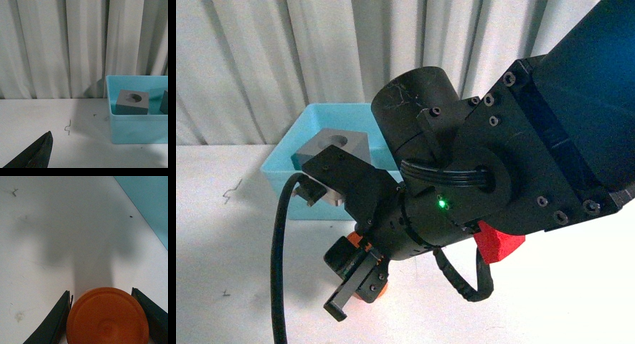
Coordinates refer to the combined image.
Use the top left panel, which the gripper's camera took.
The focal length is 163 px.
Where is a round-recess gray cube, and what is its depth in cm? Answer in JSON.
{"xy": [133, 103], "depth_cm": 44.0}
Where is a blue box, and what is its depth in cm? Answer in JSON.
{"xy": [149, 128], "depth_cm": 40.2}
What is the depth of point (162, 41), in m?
0.52
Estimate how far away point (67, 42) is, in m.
0.52
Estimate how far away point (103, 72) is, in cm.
57.5
